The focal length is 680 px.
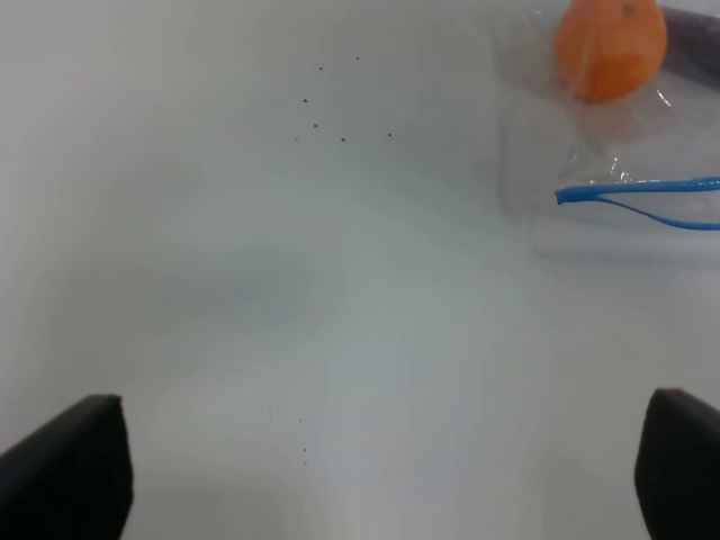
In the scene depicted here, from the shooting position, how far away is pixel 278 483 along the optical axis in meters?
0.306

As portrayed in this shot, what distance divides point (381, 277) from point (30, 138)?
251 millimetres

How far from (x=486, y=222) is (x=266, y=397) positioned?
0.544 ft

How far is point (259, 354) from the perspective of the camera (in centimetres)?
34.6

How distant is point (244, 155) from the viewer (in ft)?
1.429

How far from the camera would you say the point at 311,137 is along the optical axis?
44.8cm

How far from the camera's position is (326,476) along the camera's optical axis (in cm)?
30.7

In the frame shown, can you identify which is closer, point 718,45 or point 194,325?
point 194,325

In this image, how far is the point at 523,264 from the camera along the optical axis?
382 mm

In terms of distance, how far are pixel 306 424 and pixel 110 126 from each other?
0.828ft

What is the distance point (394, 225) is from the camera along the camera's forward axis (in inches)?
15.78

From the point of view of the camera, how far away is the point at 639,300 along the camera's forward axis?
364 millimetres

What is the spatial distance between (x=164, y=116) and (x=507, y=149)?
22.8 centimetres

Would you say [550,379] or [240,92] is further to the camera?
[240,92]

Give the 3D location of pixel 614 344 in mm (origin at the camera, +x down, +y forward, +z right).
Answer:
(40, 347, 129)

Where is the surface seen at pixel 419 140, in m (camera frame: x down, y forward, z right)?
(-0.082, 0.446, 0.039)

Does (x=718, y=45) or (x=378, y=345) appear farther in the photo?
(x=718, y=45)

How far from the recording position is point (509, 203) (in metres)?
0.413

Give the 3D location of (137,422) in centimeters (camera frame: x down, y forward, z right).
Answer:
(7.4, 32.4, -10.4)

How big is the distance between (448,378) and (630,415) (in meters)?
0.086

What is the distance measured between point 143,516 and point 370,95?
304 mm
